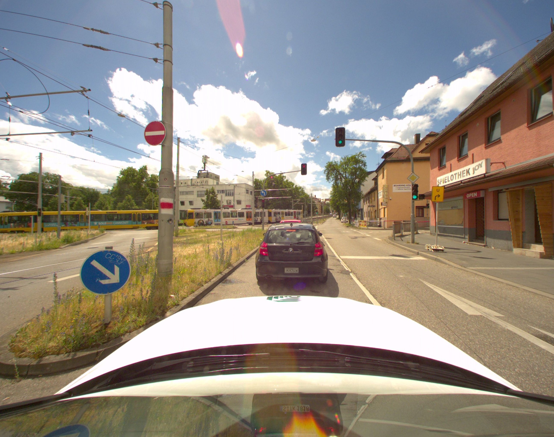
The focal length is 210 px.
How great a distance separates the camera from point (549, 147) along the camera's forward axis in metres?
7.01

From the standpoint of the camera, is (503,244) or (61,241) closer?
(503,244)

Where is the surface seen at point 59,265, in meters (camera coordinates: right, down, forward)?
(-7.54, 1.64, 7.05)

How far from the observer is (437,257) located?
23.7 ft

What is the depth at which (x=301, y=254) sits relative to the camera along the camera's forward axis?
4453 mm

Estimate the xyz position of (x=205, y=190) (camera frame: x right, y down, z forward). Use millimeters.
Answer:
(-22702, -7854, 62436)

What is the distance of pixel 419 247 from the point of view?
947 cm

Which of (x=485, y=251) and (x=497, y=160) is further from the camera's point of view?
(x=497, y=160)

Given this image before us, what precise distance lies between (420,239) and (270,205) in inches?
2379

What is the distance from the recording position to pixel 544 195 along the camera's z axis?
6.99m

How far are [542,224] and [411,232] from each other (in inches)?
518

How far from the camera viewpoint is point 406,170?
84.9ft

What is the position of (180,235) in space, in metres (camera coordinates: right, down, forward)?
(-9.05, 1.66, 18.62)

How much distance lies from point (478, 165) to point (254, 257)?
34.6 feet

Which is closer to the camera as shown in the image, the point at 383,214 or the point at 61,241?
the point at 61,241

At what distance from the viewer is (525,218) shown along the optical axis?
26.0 feet

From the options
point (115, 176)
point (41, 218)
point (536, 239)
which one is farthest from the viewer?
point (115, 176)

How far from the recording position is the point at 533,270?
5528mm

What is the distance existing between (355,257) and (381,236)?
1020 centimetres

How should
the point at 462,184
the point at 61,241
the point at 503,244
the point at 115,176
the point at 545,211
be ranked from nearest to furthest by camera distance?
the point at 545,211 < the point at 503,244 < the point at 462,184 < the point at 61,241 < the point at 115,176

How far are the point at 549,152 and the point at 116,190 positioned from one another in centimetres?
9033

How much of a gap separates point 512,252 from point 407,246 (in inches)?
137

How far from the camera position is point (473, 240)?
10.9 m
